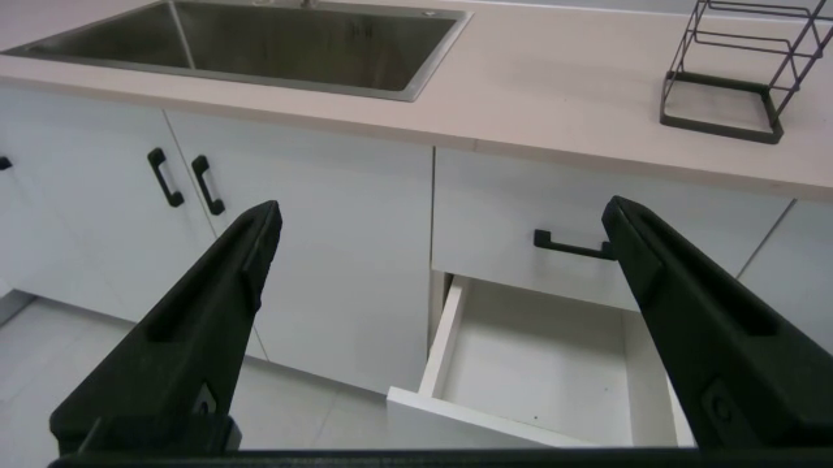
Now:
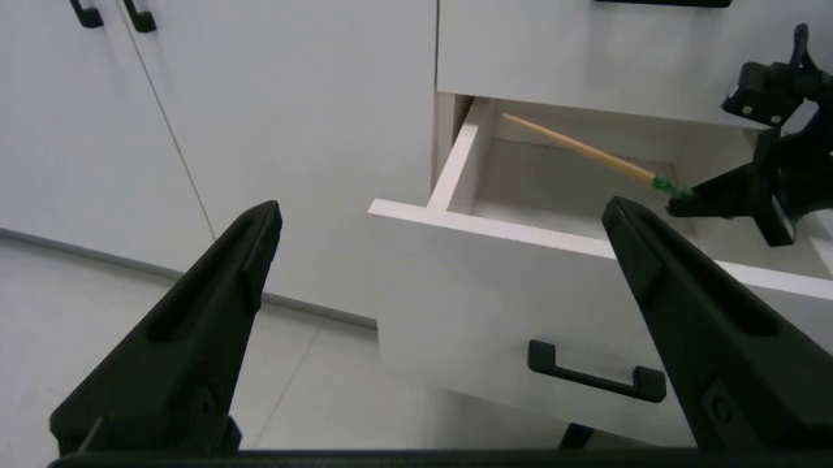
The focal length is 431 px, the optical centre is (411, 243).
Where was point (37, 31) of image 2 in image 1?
[130, 198]
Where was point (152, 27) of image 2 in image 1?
[222, 210]
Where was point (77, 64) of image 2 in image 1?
[158, 219]
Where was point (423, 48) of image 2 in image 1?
[422, 245]
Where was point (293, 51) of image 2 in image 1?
[328, 235]
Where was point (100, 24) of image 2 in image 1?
[182, 201]
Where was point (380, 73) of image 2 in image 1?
[391, 254]
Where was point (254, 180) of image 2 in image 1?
[292, 300]
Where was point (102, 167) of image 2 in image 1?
[167, 278]
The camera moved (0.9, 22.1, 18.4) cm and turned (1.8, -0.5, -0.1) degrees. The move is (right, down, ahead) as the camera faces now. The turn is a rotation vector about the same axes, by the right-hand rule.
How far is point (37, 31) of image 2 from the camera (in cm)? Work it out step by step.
Match in image 1: (130, 198)
Lens distortion: small
With the camera's turn undone = (130, 198) rotated by (-1.8, 0.5, 0.1) degrees = (136, 211)
Shift in y = 211 − 31 = 180 px
Pixels from centre = 211 − 243 = -32 px
Depth = (focal length × move down − pixels from centre × move ahead) ÷ shift = (431 × 22.1 − (-32) × 18.4) ÷ 180 = (9525.1 − (-588.8)) ÷ 180 = 10113.9 ÷ 180 = 56.2 cm
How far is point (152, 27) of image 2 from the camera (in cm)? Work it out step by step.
Match in image 1: (222, 210)
Lens distortion: small
With the camera's turn undone = (222, 210) rotated by (-1.8, 0.5, 0.1) degrees = (227, 223)
Shift in y = 223 − 27 = 196 px
Pixels from centre = 223 − 243 = -20 px
Depth = (focal length × move down − pixels from centre × move ahead) ÷ shift = (431 × 22.1 − (-20) × 18.4) ÷ 196 = (9525.1 − (-368)) ÷ 196 = 9893.1 ÷ 196 = 50.5 cm
